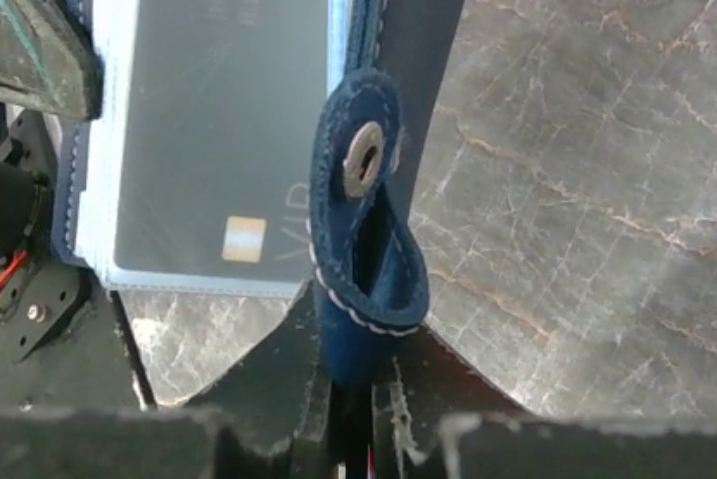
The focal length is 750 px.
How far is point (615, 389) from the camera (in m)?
0.24
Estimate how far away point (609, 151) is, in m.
0.27
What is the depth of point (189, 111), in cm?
15.2
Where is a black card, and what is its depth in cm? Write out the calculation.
Location: (227, 87)
Opposite edges: (133, 60), (327, 81)
Span in pixels = sqrt((327 - 133)^2 + (81 - 60)^2) = 195 px
Physical span: about 3.8 cm
Depth = focal length * physical span / span in pixels = 750 * 3.8 / 195 = 14.6 cm
